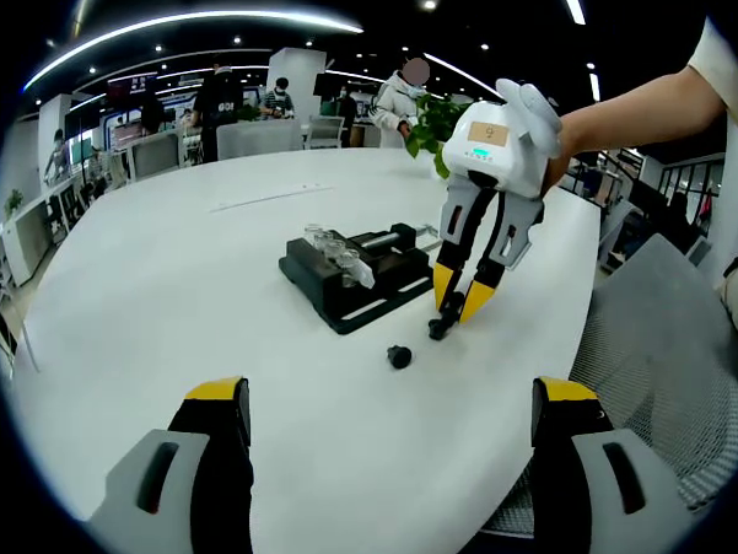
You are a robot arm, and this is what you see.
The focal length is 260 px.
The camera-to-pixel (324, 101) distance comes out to one hundred twenty-two inches.
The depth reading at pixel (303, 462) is five inches.
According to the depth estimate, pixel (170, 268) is eleven inches from the camera.
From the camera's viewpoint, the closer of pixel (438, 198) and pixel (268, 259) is pixel (268, 259).
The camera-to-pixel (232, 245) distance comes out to thirteen inches.
